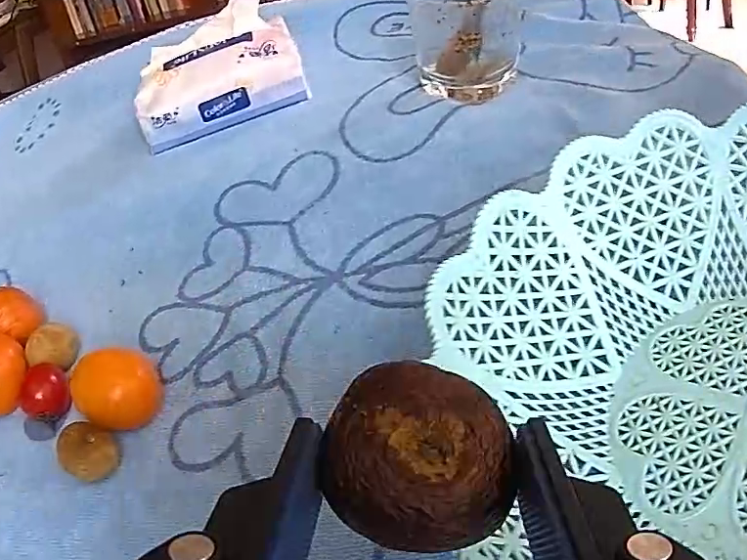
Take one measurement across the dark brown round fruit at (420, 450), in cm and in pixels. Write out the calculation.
Real size ≈ 3.8 cm
Edge pixels: (409, 551), (430, 364)
Apparent size = √((430 - 409)² + (551 - 364)²) = 188 px
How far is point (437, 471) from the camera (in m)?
0.11
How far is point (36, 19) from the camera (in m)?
1.73
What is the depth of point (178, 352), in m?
0.26
